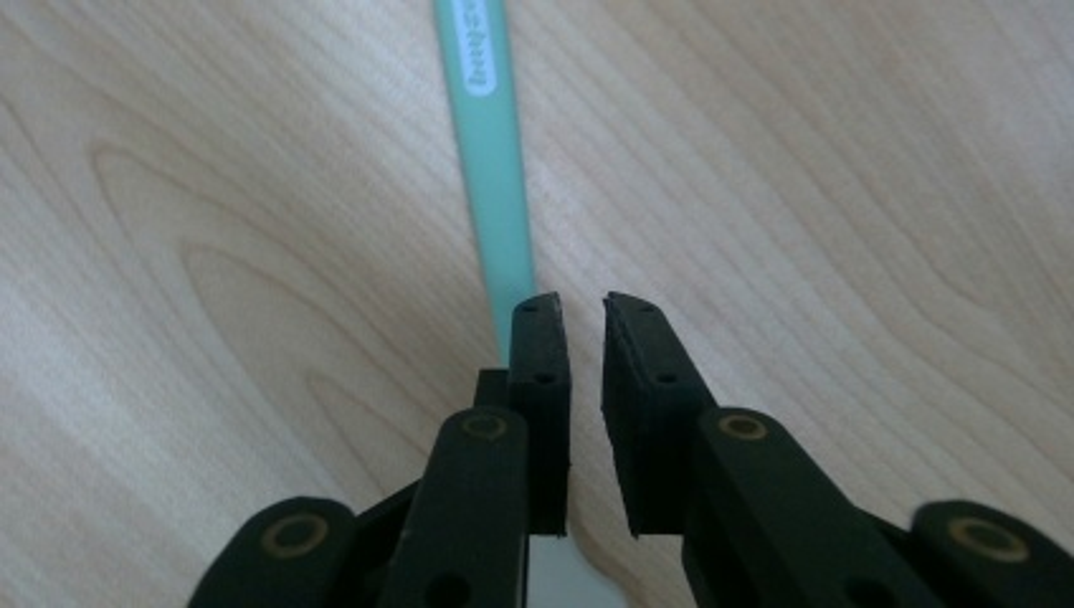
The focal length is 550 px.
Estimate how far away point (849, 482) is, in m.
0.136
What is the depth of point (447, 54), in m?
0.120
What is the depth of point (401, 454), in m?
0.127
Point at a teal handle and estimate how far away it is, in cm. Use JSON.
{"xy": [490, 173], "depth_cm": 12.1}
